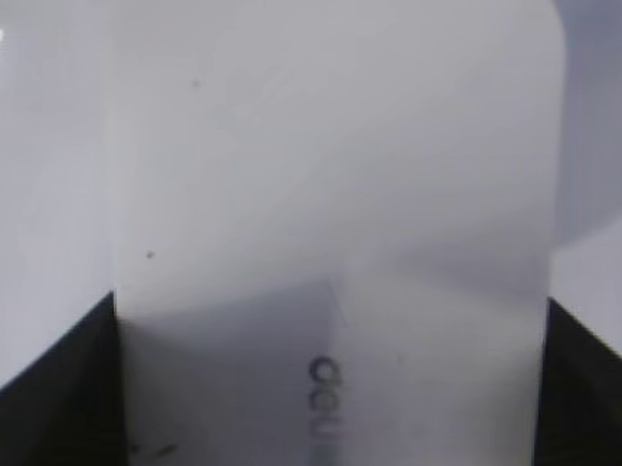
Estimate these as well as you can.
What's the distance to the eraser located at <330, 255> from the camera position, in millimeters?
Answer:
95mm
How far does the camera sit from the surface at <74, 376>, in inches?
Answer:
4in
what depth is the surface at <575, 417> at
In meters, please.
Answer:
0.09m
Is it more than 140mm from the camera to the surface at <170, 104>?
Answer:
No
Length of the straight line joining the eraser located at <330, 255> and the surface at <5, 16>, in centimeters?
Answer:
16cm
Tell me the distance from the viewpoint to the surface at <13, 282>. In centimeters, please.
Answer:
24cm
